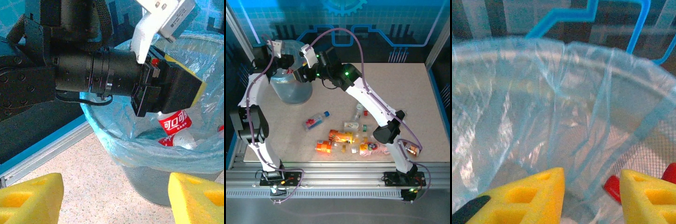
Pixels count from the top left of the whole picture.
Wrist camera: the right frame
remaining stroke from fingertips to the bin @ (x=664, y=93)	0.057m.
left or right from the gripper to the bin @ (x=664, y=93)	Right.
